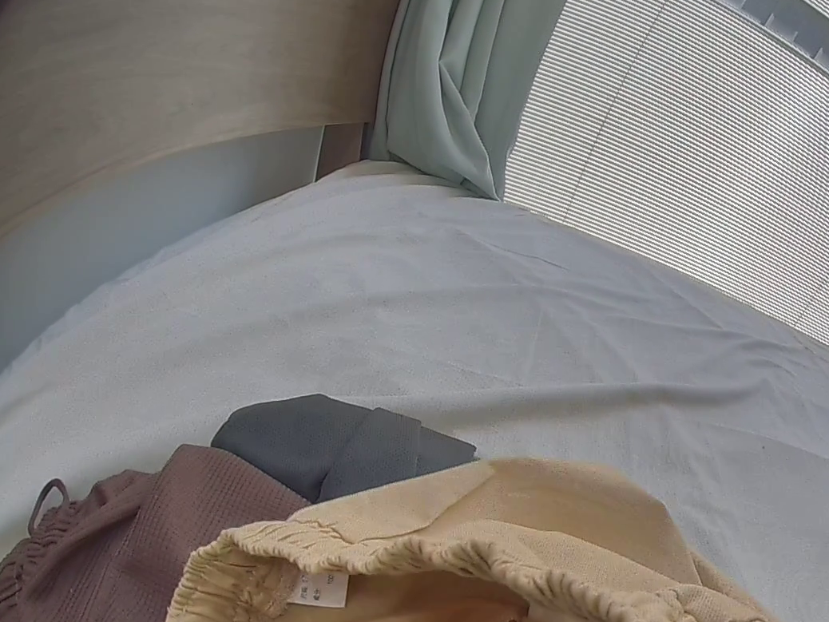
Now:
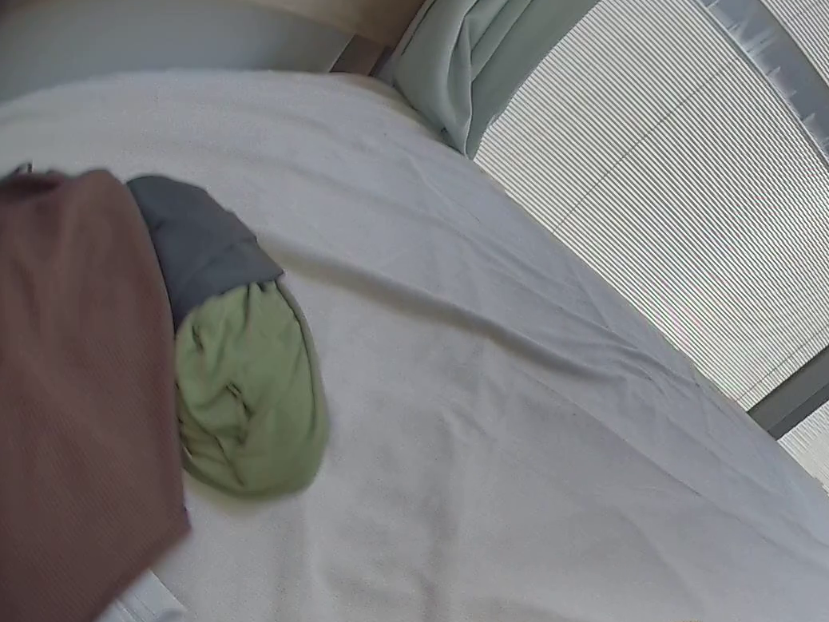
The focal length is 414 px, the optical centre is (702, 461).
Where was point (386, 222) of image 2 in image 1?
[494, 315]
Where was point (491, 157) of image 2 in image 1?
[521, 190]
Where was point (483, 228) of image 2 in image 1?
[568, 273]
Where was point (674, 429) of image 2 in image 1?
[822, 412]
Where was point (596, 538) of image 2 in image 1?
out of view
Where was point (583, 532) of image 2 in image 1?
out of view
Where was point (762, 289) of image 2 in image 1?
out of view
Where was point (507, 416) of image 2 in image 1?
[725, 482]
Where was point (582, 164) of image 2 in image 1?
[615, 162]
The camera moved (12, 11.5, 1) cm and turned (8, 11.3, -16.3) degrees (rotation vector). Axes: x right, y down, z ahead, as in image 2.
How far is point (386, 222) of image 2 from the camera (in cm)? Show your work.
Same point in image 1: (494, 315)
Lens distortion: too large to triangulate
Depth: about 38.2 cm
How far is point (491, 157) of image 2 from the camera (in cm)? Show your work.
Same point in image 1: (521, 190)
Lens distortion: too large to triangulate
Depth: about 83.6 cm
